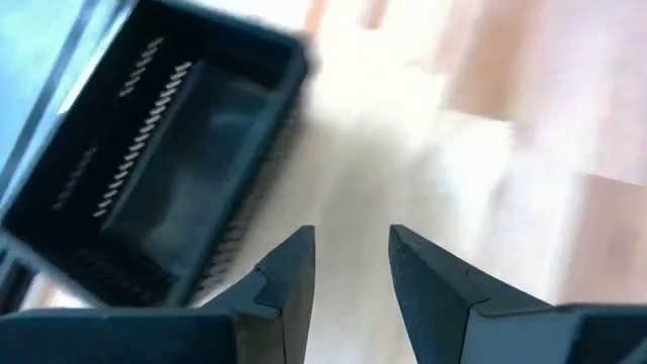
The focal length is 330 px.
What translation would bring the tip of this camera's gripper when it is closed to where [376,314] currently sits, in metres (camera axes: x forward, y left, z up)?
(0.071, -0.018, -0.053)

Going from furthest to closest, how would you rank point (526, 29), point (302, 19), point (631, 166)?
1. point (302, 19)
2. point (526, 29)
3. point (631, 166)

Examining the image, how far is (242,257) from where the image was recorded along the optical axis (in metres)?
0.201

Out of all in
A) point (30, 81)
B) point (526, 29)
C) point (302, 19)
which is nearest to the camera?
point (526, 29)

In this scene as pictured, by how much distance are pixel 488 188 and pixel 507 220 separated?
2.0cm

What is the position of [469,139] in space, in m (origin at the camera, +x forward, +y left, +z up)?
(0.190, -0.084, 0.027)

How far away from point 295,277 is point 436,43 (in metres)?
0.190

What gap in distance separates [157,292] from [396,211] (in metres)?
0.140

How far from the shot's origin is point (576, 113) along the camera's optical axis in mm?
181

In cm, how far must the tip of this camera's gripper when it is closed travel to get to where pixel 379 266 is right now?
8.3

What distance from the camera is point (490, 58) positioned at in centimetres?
19.7

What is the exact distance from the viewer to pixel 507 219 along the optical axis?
17.7cm

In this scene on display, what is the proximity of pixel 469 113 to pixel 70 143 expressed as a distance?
22.3 cm

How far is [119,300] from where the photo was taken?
15.7cm

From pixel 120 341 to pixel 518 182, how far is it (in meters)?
0.195

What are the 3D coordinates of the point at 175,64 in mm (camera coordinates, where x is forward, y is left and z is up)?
(208, 96, 77)

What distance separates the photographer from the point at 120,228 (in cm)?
21.2

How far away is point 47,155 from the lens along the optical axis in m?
0.167

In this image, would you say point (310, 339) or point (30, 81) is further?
point (30, 81)

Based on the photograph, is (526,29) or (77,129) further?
(526,29)

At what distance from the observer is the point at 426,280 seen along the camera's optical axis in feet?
0.250

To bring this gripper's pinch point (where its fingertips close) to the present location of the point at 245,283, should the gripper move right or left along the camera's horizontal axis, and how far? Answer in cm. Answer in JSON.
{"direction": "left", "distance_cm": 2.7}

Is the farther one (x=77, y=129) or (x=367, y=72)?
(x=367, y=72)

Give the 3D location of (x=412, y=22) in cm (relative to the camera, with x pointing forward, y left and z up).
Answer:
(21.1, -5.6, 10.5)

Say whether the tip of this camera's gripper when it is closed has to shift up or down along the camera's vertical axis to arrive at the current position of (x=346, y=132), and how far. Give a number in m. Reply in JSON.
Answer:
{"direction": "up", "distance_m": 0.052}

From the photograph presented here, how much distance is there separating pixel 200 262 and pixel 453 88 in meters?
0.171

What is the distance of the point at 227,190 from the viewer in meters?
0.151
